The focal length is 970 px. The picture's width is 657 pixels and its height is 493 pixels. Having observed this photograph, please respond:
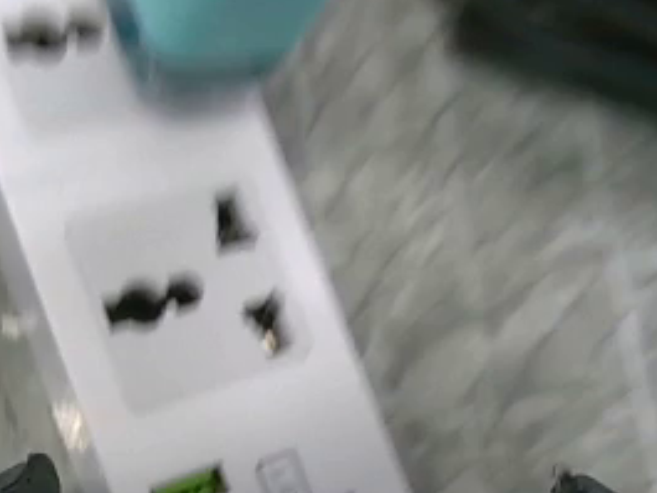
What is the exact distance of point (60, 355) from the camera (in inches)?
6.79

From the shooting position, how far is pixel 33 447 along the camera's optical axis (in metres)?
0.193

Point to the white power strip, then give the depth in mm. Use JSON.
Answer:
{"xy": [204, 357], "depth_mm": 181}

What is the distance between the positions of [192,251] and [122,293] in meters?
0.016

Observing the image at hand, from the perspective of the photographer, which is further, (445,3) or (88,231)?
(445,3)

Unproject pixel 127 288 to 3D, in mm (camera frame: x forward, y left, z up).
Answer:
(180, 37, -8)

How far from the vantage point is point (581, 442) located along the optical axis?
0.241 meters

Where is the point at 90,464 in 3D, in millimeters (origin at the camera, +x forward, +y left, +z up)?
(176, 44, -40)

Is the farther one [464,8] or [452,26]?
[452,26]

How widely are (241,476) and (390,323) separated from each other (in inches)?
2.74

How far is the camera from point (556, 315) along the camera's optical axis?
25.2cm

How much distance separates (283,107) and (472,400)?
0.278ft

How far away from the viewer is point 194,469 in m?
0.173

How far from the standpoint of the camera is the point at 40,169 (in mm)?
182

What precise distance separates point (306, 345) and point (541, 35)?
11.0cm

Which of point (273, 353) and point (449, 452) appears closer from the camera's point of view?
point (273, 353)

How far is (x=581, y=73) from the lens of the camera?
255mm

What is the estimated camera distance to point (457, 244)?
0.815 ft
